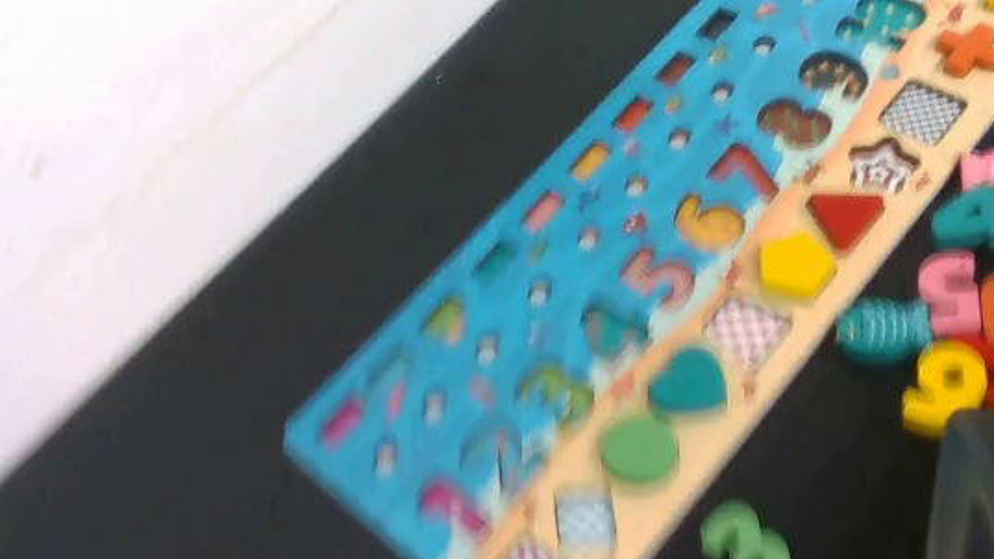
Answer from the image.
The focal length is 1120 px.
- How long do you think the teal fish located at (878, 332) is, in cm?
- approximately 3.9 cm
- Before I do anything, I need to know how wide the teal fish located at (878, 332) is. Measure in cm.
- approximately 2.8 cm
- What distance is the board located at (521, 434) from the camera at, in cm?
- approximately 50.2 cm
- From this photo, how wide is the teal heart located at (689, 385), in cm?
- approximately 3.0 cm
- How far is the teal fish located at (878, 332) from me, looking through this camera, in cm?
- approximately 49.1 cm
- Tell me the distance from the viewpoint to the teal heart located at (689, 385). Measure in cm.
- approximately 49.8 cm
